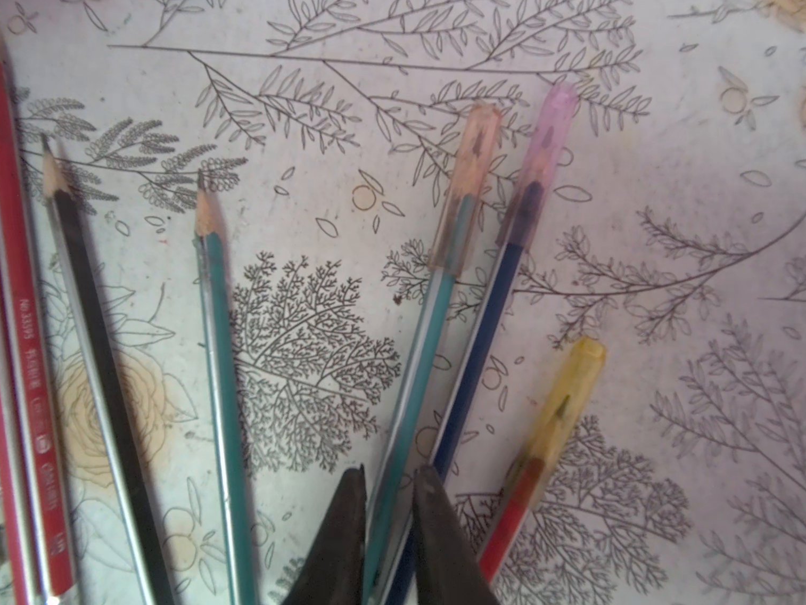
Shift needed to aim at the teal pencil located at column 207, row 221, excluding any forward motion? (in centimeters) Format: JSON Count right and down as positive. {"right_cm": -5.5, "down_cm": -5.6}
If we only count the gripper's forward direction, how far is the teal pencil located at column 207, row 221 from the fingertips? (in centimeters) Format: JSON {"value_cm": 4.2}
